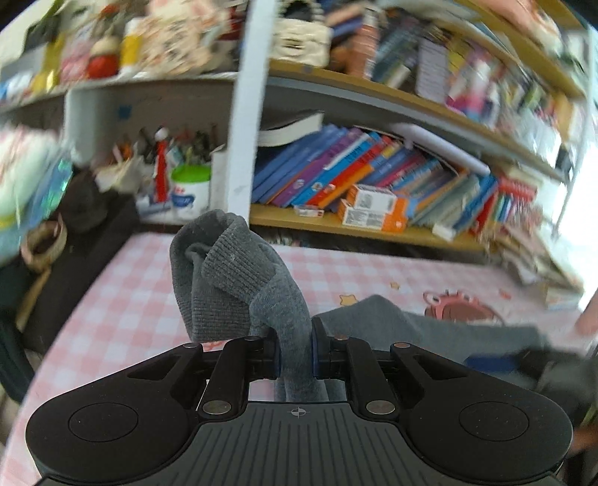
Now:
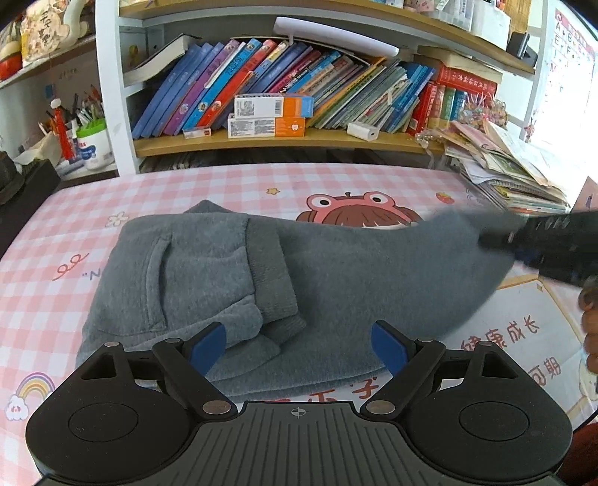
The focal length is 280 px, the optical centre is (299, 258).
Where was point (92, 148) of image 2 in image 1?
[191, 197]
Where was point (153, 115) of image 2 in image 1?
[265, 182]
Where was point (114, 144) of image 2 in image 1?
[230, 204]
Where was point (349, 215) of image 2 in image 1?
[455, 312]
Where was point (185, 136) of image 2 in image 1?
[298, 213]
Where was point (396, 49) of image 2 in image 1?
[486, 168]
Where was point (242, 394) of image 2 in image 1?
hidden
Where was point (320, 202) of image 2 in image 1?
[433, 299]
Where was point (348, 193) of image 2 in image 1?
[447, 291]
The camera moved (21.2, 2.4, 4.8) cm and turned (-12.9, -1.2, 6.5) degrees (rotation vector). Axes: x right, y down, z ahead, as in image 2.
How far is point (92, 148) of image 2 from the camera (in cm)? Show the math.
Match in image 1: (191, 197)
Lens distortion: too large to triangulate
Estimated depth ~ 43.1 cm
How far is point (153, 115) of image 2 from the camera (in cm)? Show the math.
Match in image 1: (265, 182)
Lens distortion: too large to triangulate
Estimated depth ~ 45.2 cm
